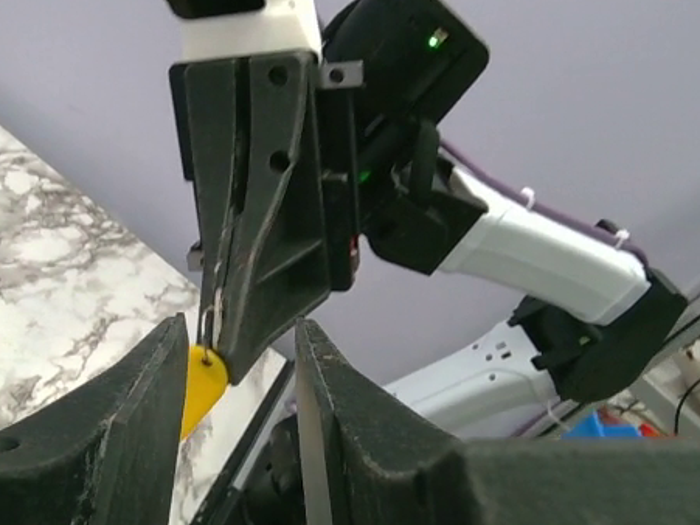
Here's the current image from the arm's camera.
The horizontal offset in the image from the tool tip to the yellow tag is 1.3 cm to the left.
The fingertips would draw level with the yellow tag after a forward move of 1.8 cm.
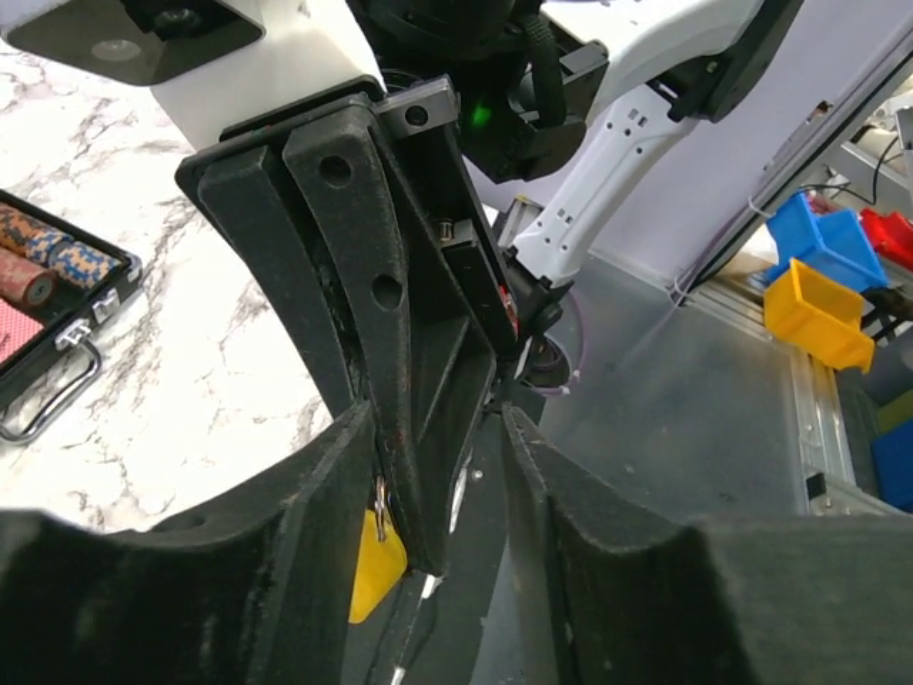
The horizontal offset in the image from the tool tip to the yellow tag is 1.5 cm to the left.
